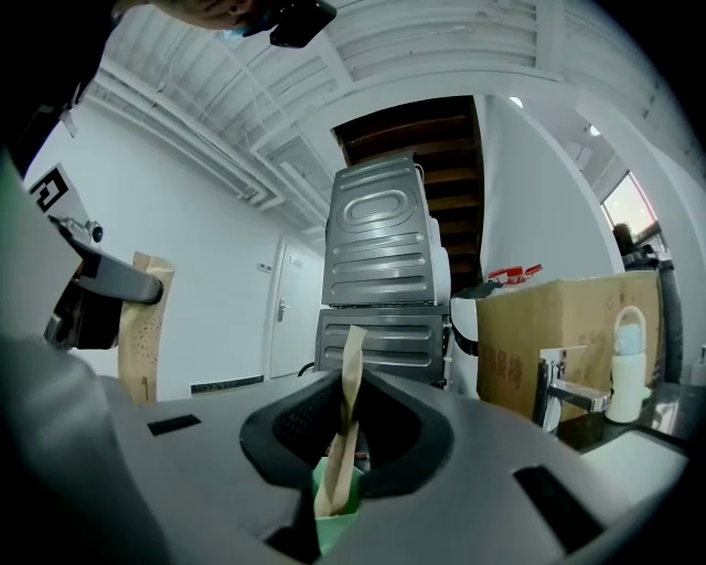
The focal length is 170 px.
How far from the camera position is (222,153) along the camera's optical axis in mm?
1078

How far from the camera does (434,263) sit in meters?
0.58

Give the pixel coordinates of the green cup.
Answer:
(334, 521)

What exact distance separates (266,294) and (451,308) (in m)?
2.09

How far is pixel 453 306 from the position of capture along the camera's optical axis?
122.4cm

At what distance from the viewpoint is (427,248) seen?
596 mm

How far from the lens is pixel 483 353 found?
593 mm

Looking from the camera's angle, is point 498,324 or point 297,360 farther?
point 297,360

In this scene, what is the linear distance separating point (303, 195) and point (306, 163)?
1.221 feet

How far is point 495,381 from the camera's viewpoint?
43.5 centimetres

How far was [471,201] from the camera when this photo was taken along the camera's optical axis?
4.485ft

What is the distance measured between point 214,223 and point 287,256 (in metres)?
1.08

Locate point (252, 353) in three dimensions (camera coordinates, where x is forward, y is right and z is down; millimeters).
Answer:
(1801, -1254, 822)

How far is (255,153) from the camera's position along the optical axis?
1.19m

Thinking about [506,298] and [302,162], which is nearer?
[506,298]

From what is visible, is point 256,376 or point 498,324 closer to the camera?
point 498,324

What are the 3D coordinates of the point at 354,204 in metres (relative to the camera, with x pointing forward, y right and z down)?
(0.781, 0.005, -0.410)

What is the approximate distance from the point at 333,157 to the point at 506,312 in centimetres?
177.7
